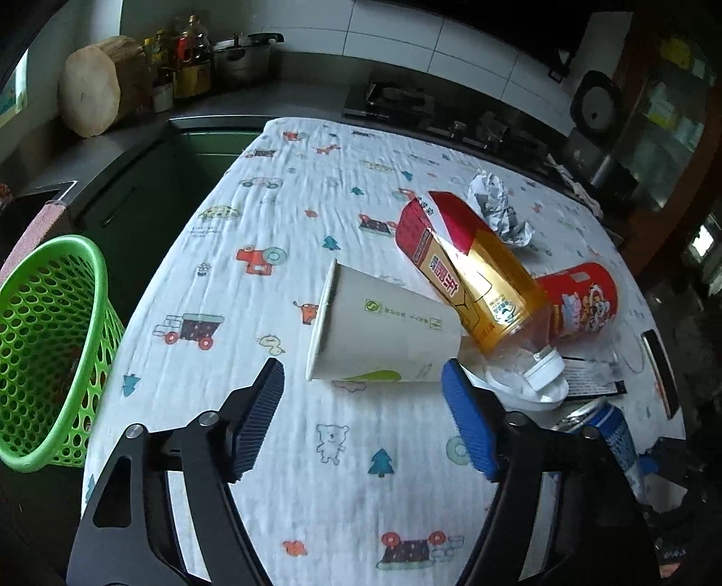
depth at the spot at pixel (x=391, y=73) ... 802 mm.
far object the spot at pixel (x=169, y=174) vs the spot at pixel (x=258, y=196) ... The spot at pixel (x=169, y=174).
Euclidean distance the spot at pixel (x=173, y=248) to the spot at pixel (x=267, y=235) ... 97 mm.
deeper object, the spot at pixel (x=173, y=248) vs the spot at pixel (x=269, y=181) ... The spot at pixel (x=269, y=181).
